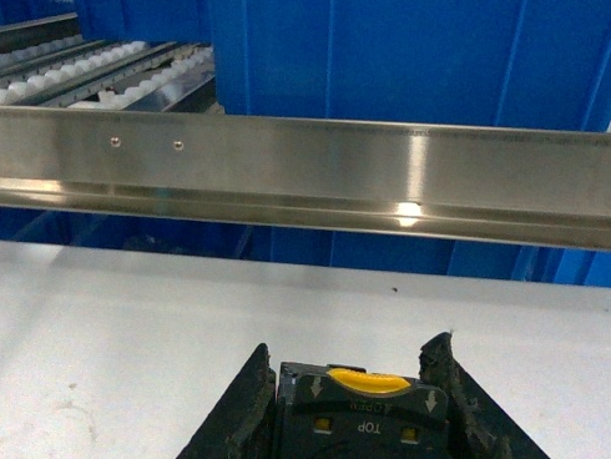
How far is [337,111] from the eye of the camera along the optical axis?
0.41m

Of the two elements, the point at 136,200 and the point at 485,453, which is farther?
the point at 136,200

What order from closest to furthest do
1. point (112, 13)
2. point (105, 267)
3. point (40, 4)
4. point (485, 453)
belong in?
point (485, 453) → point (105, 267) → point (112, 13) → point (40, 4)

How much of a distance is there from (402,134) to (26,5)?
90.6 centimetres

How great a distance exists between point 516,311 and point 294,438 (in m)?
0.45

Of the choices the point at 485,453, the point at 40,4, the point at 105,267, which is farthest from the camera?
the point at 40,4

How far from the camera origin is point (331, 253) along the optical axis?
2.708 feet

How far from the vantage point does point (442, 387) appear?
0.08 meters

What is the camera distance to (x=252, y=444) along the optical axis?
0.238 feet

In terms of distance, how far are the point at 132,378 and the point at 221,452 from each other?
385mm

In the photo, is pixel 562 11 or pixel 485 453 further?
pixel 562 11

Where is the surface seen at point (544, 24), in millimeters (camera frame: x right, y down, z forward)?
(169, -146, 358)

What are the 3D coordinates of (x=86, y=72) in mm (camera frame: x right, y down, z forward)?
(-318, -227, 729)

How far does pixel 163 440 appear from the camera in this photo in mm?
370

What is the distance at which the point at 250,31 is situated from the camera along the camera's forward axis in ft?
1.26

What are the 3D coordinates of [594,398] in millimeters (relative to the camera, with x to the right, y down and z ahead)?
(235, 138, 401)

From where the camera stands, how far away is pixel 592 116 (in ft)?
1.28

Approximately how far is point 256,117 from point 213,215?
0.334 ft

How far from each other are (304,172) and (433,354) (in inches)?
13.23

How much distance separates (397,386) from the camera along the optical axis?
0.278 feet

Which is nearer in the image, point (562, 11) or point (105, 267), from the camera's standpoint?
point (562, 11)

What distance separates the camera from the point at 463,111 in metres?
0.40

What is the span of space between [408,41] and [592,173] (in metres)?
0.18
